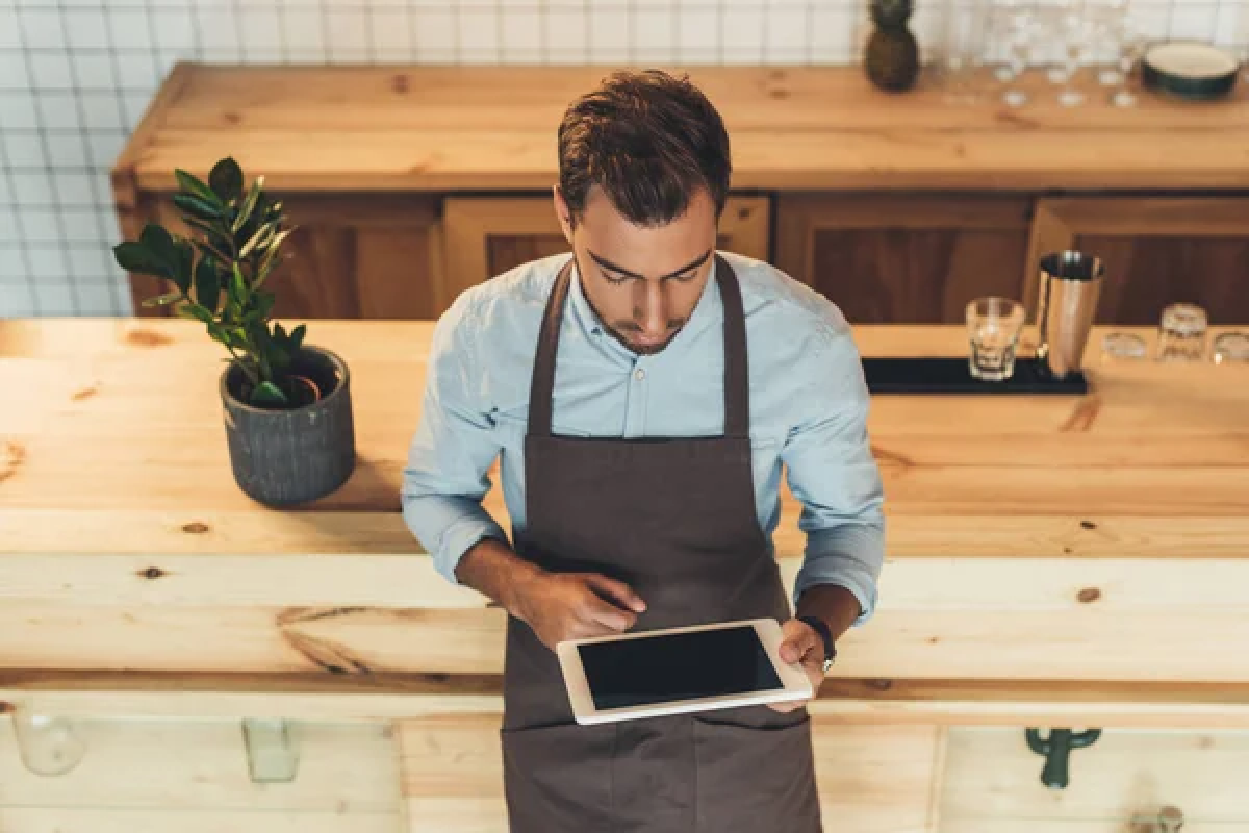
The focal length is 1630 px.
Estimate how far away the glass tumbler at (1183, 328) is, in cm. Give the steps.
Edges: (1183, 303), (1183, 361)
Physical span: about 8.7 cm
Apparent span = 361 - 303 = 58 px
Distance from the camera = focal length * physical span / apparent span = 1630 * 8.7 / 58 = 244.5 cm
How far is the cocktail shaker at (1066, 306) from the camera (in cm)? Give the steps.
Edges: (1072, 249), (1061, 379)
Physical span: about 18.7 cm
Apparent span = sqrt((1072 - 1061)^2 + (379 - 249)^2) = 130 px
Distance from the camera = focal length * physical span / apparent span = 1630 * 18.7 / 130 = 234.5 cm
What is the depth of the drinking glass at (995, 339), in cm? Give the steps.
Edges: (995, 296), (995, 382)
Physical span: about 12.4 cm
Apparent span = 382 - 296 = 86 px
Distance from the camera = focal length * physical span / apparent span = 1630 * 12.4 / 86 = 235.0 cm
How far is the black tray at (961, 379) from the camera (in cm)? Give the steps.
Edges: (864, 375), (1085, 376)
Physical span: about 32.0 cm
Apparent span = sqrt((1085 - 864)^2 + (376 - 375)^2) = 221 px
Distance from the camera = focal length * physical span / apparent span = 1630 * 32.0 / 221 = 236.0 cm
